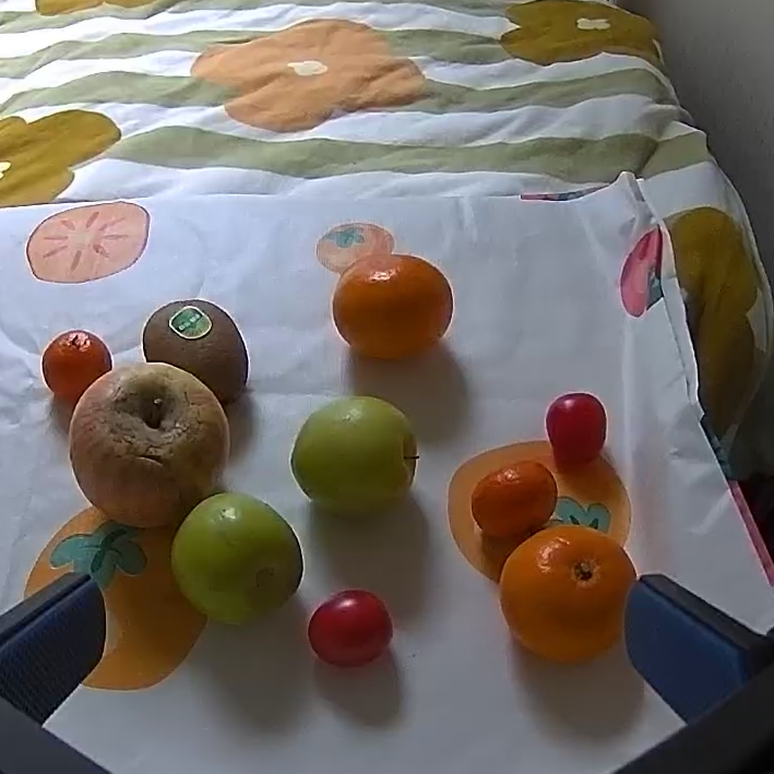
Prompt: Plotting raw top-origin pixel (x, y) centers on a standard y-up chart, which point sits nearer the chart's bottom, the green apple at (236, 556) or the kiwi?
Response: The kiwi.

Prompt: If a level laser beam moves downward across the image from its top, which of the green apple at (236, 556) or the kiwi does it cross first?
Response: The kiwi.

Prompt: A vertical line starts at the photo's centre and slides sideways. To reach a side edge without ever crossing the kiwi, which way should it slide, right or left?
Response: Right.

